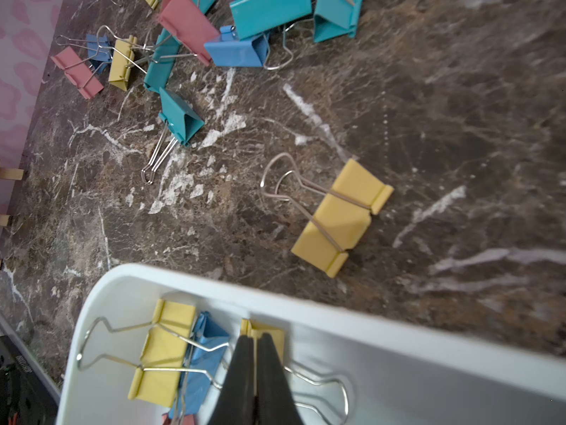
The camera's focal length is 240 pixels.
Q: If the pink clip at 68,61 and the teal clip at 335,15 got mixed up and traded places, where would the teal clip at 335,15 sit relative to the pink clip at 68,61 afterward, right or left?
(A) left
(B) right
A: (A)
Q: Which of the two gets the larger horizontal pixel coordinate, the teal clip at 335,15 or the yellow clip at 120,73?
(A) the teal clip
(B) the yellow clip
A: (A)
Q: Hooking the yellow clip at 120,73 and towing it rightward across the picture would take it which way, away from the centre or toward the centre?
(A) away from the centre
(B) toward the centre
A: (B)
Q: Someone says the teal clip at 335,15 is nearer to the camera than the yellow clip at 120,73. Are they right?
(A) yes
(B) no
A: (A)
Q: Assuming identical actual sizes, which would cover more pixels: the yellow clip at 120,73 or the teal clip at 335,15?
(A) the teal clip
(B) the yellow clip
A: (A)
